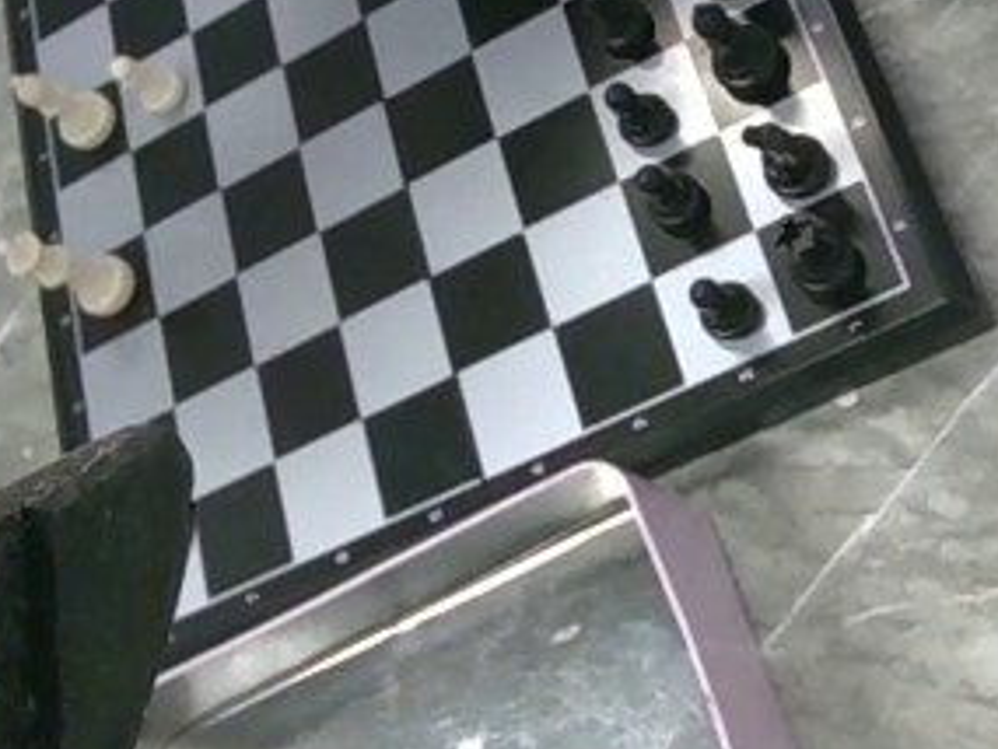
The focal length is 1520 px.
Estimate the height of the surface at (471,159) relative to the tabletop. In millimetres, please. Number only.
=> 17
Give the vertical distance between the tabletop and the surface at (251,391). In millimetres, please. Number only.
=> 17
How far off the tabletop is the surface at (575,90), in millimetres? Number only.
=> 17
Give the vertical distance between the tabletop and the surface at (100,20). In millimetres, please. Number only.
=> 17
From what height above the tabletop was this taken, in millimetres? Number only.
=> 374
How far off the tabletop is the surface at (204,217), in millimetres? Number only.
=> 17
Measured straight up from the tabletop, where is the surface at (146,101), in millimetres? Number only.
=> 21
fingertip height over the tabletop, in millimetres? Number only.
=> 240
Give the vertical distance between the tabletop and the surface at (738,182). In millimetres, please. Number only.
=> 17
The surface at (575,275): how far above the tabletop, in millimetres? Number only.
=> 17
